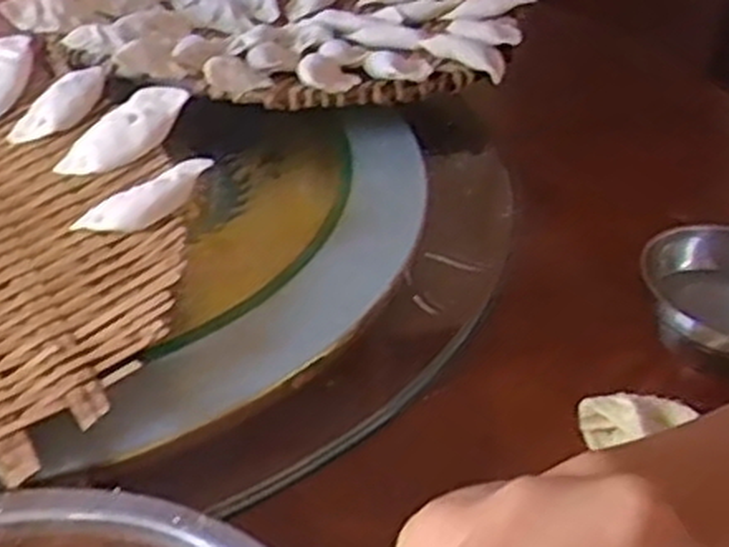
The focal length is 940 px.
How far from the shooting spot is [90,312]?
1.549 ft

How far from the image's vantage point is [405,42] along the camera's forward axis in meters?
0.753

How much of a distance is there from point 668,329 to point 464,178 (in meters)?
0.176

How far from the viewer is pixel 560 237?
80.1cm

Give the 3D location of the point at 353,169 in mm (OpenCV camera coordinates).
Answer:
(-7, -70, 637)

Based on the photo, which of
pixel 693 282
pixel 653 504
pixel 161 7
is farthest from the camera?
pixel 161 7

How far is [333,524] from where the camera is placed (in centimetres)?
46.7

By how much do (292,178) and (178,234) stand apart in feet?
0.480

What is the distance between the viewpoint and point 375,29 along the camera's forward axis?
0.770 metres

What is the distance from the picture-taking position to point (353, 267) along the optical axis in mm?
598

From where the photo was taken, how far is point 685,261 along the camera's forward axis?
1.915 feet

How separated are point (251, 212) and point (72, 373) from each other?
0.191 meters

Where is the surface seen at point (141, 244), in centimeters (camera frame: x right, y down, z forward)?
(-11.8, -1.5, 50.5)

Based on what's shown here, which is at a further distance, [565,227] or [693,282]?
[565,227]

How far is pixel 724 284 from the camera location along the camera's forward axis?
0.588m

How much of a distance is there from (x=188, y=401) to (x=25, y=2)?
392 millimetres

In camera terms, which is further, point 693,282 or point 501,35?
point 501,35

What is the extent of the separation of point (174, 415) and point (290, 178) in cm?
22.3

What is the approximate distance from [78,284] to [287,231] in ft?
0.472

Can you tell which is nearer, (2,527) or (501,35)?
(2,527)

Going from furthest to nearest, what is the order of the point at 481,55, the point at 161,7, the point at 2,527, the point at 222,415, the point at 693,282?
1. the point at 161,7
2. the point at 481,55
3. the point at 693,282
4. the point at 222,415
5. the point at 2,527

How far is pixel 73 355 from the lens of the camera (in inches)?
17.50

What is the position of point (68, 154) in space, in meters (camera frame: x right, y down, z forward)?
(-0.178, -0.071, 0.574)
